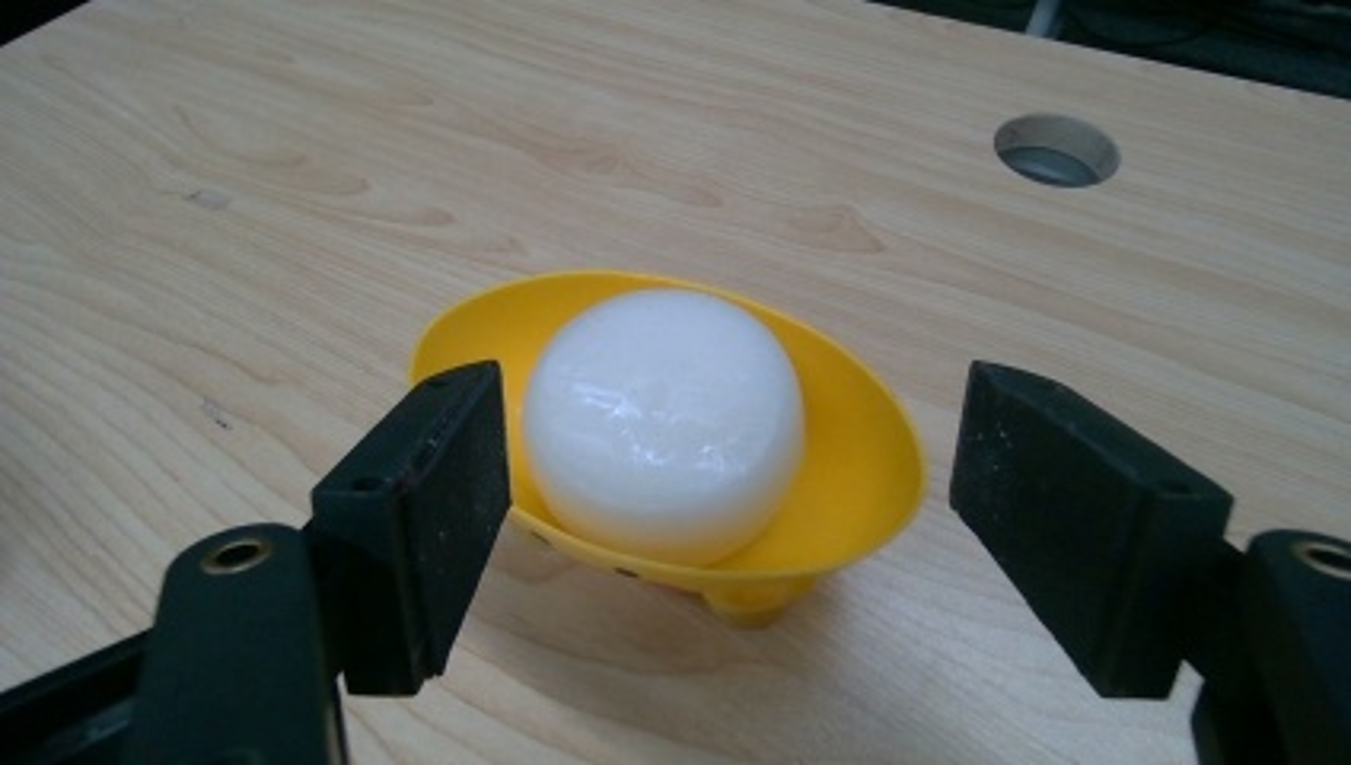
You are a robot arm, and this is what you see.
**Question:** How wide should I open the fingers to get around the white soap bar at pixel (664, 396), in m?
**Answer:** 0.062 metres

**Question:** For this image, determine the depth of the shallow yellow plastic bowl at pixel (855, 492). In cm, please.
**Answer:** 16.5 centimetres

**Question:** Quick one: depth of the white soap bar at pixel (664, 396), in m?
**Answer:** 0.152 metres

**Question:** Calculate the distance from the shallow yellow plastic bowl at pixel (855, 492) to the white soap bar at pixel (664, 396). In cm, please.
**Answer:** 5.2 centimetres

